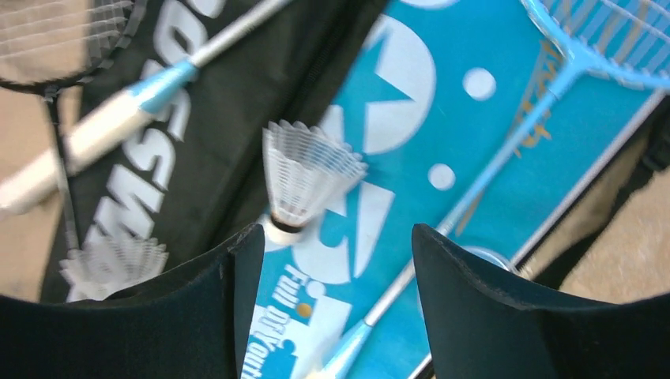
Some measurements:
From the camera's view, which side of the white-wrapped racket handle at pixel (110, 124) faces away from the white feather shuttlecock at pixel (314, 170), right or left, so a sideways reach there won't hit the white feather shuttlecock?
left
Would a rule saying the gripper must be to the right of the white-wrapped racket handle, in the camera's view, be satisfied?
yes
